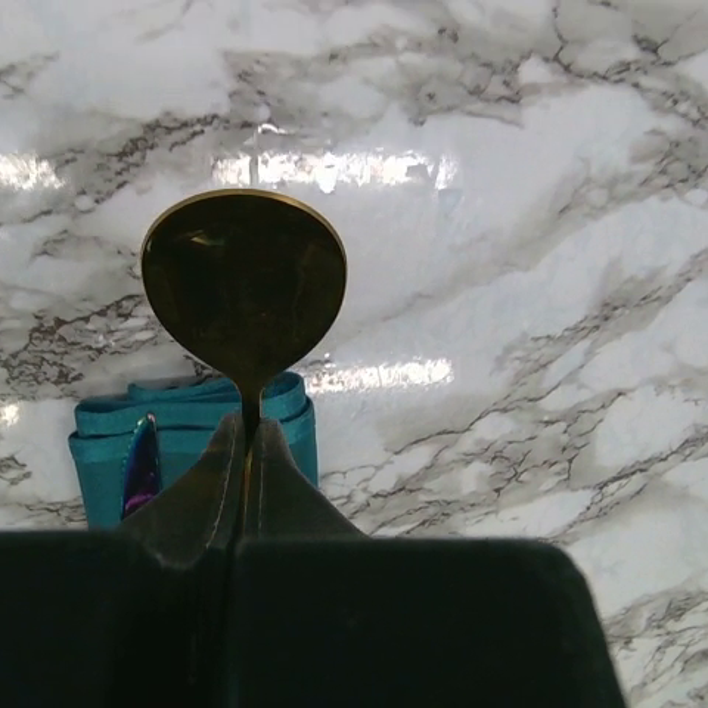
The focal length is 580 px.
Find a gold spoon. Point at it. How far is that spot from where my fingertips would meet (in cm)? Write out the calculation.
Where the fingertips would meet: pixel (256, 434), depth ≈ 14.9 cm
Gold spoon: pixel (242, 264), depth ≈ 11.7 cm
Forward = object depth - fingertip depth = 11.7 - 14.9 = -3.2 cm
Right of the fingertips ≈ -0.1 cm
Down from the fingertips ≈ -3.8 cm
Straight-line distance = √(forward² + right² + down²) = √((-3.2)² + (-0.1)² + (-3.8)²) = 5.0 cm
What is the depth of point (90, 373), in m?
0.204
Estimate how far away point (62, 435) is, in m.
0.209
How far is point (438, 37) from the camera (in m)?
0.202
